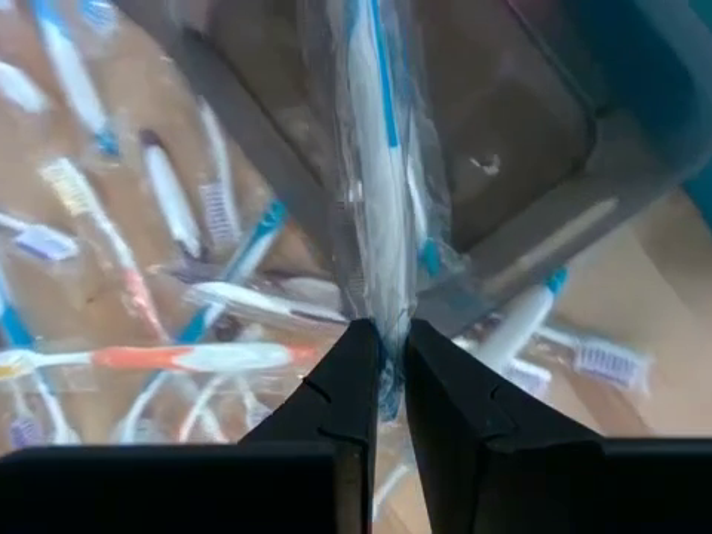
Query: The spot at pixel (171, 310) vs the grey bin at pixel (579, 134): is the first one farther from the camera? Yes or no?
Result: Yes
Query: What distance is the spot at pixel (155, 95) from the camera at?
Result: From the lens, the spot at pixel (155, 95) is about 241mm away.
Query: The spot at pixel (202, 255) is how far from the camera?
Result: The z-distance from the camera to the spot at pixel (202, 255) is 244mm.
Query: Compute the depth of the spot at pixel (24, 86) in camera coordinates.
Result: The spot at pixel (24, 86) appears at a camera distance of 246mm.
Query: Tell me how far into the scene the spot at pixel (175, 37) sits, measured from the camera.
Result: The spot at pixel (175, 37) is at a depth of 235mm.
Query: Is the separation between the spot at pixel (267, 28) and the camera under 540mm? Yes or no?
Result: Yes
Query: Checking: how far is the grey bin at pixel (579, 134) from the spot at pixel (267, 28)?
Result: In the real scene, the grey bin at pixel (579, 134) and the spot at pixel (267, 28) are separated by 154mm, point to point.
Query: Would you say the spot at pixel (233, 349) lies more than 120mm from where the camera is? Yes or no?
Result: Yes
